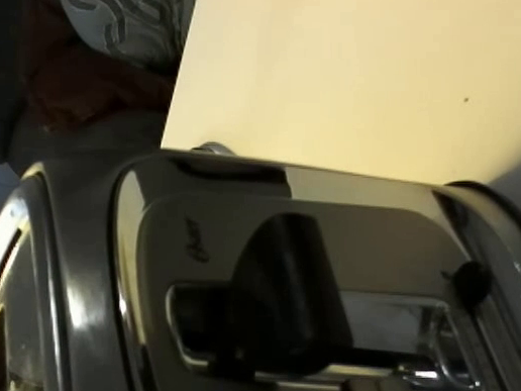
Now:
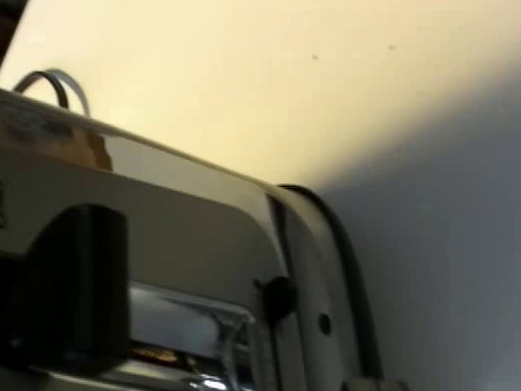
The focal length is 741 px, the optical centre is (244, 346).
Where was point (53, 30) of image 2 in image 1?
[205, 98]
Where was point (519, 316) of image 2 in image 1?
out of view
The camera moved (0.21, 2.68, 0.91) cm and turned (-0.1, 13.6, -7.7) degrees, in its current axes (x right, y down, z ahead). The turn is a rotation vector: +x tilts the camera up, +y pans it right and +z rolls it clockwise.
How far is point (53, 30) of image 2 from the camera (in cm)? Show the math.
In image 1: (205, 98)
Lens distortion: small
Without the rotation = (205, 98) rotated by (0.1, -13.6, 7.7) degrees = (59, 72)
Parallax in y = 72 - 30 = 42 px
Pixels from centre = 72 - 346 = -274 px
Depth = (focal length · move down - pixels from centre · move ahead) / parallax = (741 · 2.68 - (-274) · 0.91) / 42 = (1985.88 - (-249.34)) / 42 = 2235.22 / 42 = 53.2 cm
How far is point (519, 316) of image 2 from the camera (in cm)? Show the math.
In image 1: out of view, so can't triangulate
Estimated depth ≈ 24.0 cm
